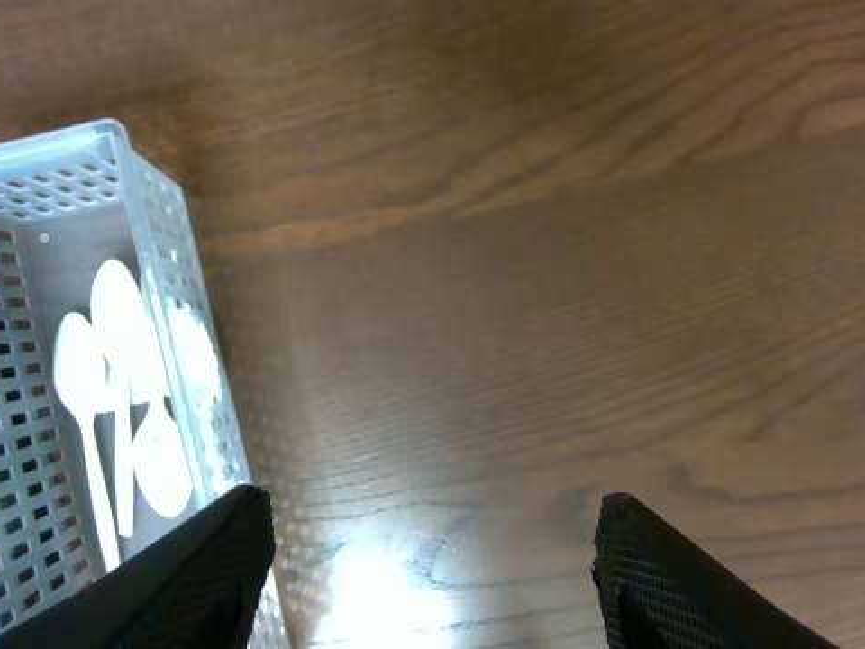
Prompt: What forward advance puts the fingertips level with the basket located at (4, 235)?
A) 79cm
B) 26cm
C) 45cm
Response: B

Prompt: Left or right of the gripper: the basket located at (4, 235)?
A) right
B) left
Response: B

